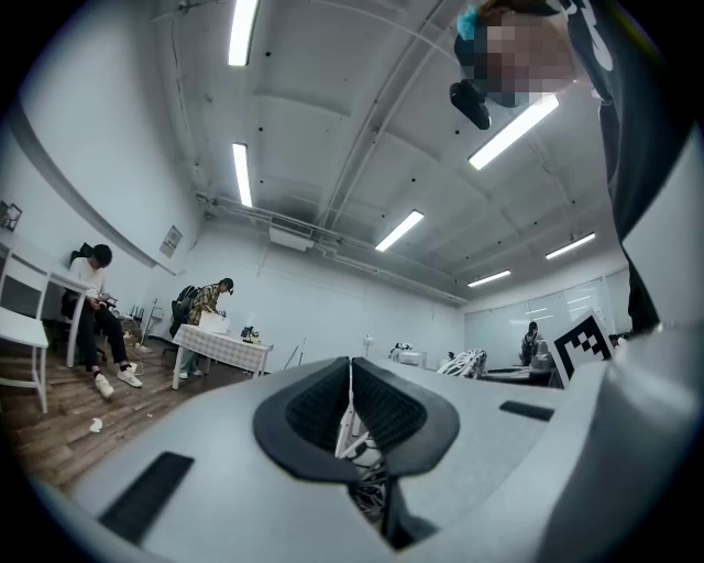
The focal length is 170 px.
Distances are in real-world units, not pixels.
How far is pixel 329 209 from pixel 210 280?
2.962 meters

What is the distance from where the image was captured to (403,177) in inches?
99.44

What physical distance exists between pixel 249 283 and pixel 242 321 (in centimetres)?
83.7

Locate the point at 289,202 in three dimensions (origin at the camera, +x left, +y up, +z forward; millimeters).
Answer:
(1235, 1567, 3246)

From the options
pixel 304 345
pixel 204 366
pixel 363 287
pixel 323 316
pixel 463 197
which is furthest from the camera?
pixel 363 287

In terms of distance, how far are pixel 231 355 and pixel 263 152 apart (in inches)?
116.70

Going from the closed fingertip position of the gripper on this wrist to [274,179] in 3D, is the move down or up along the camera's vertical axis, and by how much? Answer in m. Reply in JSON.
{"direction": "up", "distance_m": 1.863}

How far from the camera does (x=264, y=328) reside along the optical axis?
3.152 metres

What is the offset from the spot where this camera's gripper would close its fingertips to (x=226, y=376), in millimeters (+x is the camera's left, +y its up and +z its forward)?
(1998, -1587, 1983)

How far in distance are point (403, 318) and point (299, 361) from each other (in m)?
2.906

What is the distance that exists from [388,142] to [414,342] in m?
4.631

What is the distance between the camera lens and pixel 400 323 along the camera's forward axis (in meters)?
4.333

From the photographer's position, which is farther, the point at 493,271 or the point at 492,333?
the point at 493,271

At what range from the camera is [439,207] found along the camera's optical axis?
2.953 metres

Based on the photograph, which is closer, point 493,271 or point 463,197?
point 463,197

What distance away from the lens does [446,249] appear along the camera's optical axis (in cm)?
418.0

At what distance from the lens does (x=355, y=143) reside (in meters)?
1.897

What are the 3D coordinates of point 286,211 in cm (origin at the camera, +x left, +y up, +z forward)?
(139.6, 147.6, 349.8)

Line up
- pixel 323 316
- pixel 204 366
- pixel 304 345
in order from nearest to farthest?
pixel 204 366 < pixel 304 345 < pixel 323 316

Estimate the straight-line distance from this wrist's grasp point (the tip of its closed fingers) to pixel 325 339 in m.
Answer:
3.709

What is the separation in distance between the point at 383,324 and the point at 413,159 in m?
3.657

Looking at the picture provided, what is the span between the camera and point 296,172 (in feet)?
8.345

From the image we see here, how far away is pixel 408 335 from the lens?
14.079 ft

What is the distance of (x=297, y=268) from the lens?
12.527 ft

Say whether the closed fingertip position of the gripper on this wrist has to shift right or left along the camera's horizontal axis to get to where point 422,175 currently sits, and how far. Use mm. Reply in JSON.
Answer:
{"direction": "right", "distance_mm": 1257}

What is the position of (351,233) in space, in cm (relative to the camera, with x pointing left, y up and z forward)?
(-8.7, 111.0, 419.7)

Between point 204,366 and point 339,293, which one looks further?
point 339,293
